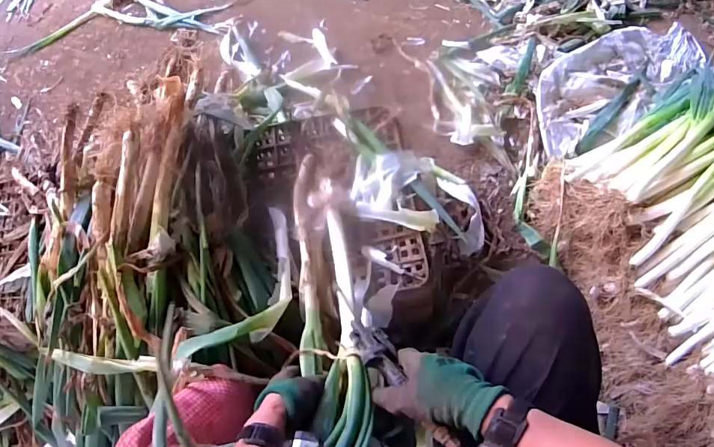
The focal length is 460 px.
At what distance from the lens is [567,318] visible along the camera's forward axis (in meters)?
0.466

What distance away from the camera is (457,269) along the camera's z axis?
987 mm

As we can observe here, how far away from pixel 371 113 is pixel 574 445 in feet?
2.284

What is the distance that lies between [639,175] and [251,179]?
80.4 centimetres

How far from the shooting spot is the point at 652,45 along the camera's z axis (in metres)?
1.234

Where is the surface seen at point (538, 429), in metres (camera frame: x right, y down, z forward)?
(0.176, 0.203, 0.395)

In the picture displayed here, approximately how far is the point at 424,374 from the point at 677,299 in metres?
0.584

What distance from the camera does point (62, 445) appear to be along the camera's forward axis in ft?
2.323

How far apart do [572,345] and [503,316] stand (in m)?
0.089

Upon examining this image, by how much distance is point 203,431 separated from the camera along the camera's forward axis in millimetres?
512

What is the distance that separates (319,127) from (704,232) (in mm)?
814

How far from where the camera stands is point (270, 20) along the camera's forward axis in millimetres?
1357

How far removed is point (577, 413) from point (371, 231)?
0.446 meters

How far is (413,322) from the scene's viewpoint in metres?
0.914

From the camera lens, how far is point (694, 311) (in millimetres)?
689

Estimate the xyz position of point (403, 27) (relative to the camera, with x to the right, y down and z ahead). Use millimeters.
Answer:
(141, -599, 1321)

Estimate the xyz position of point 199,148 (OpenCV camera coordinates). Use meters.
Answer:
(-0.295, -0.139, 0.820)

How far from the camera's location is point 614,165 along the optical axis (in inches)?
36.36
